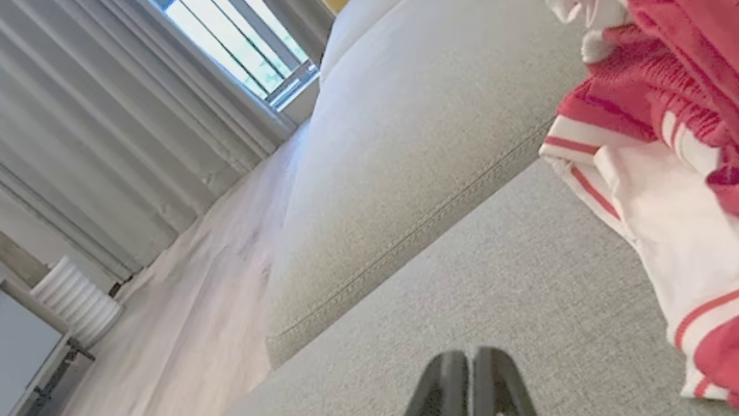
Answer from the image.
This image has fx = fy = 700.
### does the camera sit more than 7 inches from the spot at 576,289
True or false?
true

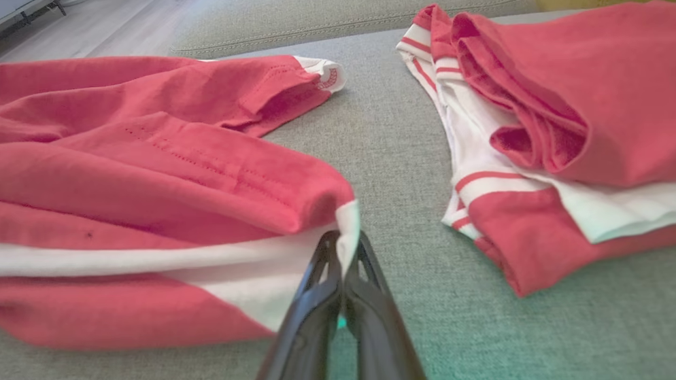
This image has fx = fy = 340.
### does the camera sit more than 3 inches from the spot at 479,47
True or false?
true

